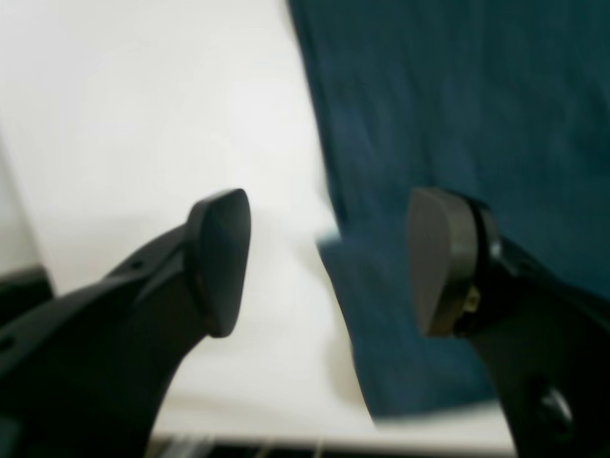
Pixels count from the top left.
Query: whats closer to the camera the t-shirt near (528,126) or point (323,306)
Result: the t-shirt near (528,126)
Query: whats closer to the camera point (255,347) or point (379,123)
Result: point (379,123)
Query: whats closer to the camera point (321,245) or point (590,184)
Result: point (590,184)
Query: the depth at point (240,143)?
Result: 223 mm
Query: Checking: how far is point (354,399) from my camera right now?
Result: 218 mm
